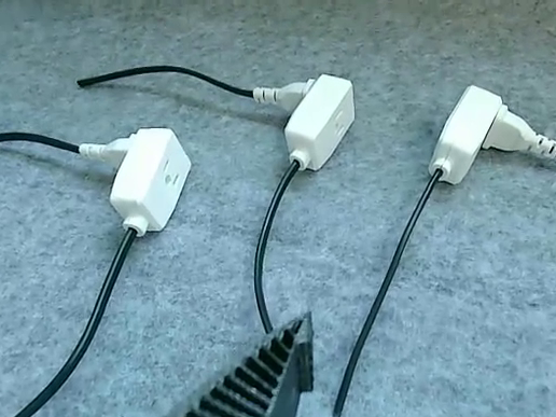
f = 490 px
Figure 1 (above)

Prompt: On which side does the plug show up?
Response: left

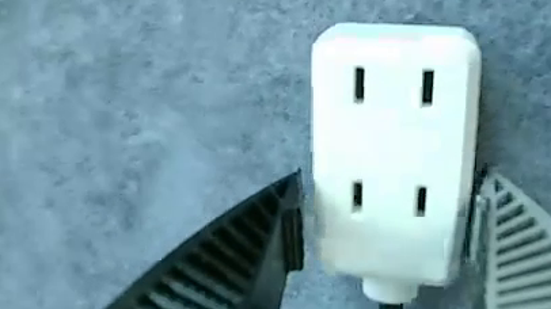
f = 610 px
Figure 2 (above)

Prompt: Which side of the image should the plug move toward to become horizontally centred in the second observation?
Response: left

